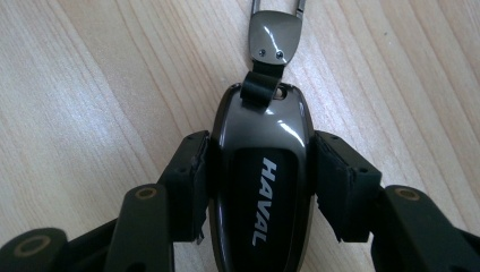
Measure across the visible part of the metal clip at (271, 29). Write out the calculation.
Actual span ≈ 2.0 cm
Opposite edges: (249, 27), (298, 33)
Span in pixels = √((298 − 249)² + (33 − 27)²) = 49 px
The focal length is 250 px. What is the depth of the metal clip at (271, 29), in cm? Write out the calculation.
Depth = focal length × actual span ÷ span in pixels = 250 × 2.0 ÷ 49 = 10.2 cm
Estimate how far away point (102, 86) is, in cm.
10.9
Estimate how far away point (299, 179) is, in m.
0.082
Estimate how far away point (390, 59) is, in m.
0.106
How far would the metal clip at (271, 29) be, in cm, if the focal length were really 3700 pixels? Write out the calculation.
Depth = focal length × actual span ÷ span in pixels = 3700 × 2.0 ÷ 49 = 151.0 cm
